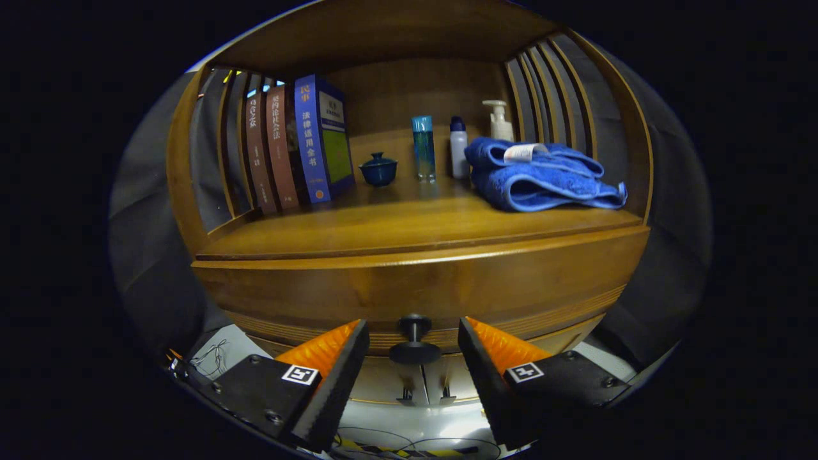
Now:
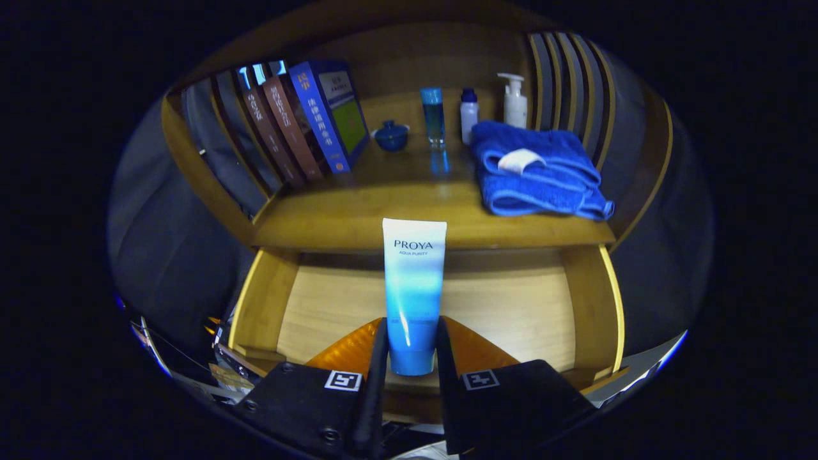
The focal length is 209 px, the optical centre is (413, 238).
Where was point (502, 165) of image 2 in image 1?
[508, 155]
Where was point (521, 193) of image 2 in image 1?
[537, 179]
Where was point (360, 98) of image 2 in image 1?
[350, 135]
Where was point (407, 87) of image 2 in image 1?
[396, 124]
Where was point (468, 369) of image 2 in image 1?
on the gripper
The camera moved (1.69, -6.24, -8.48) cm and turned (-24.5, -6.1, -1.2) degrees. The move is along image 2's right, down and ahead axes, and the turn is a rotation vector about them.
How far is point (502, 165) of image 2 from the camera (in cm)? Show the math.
Same point in image 1: (508, 155)
Lens distortion: too large to triangulate
Depth by eye ~ 19.5 cm
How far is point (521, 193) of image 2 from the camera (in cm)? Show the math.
Same point in image 1: (537, 179)
Lens distortion: too large to triangulate
Depth by eye ~ 19.3 cm
